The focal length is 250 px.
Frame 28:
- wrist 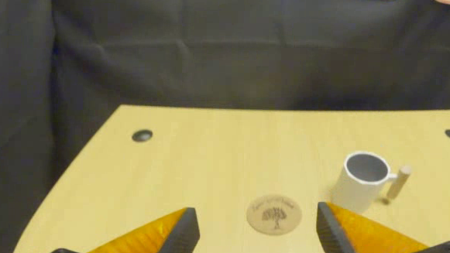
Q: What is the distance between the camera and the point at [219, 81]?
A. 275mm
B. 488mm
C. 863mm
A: C
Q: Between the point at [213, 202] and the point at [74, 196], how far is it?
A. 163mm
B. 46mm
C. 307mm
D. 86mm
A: C
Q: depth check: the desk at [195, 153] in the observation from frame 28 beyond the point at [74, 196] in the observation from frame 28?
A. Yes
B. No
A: A
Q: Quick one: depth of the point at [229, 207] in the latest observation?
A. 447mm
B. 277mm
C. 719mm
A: A
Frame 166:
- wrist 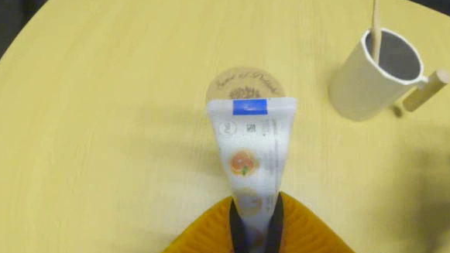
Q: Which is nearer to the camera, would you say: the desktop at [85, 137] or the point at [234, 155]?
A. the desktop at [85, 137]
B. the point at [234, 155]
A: B
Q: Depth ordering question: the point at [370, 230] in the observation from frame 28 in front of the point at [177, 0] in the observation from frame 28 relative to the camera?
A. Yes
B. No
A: A
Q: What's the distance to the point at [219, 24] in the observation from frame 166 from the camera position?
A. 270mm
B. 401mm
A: B
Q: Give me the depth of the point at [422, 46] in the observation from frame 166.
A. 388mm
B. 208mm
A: A
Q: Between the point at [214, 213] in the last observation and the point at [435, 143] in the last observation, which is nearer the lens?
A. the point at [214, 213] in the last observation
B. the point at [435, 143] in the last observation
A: A
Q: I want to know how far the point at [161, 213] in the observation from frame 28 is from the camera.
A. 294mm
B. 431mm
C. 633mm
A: B
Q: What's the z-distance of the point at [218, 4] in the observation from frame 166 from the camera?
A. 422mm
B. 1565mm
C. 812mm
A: A
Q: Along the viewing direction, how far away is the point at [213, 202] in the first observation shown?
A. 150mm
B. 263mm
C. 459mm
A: C
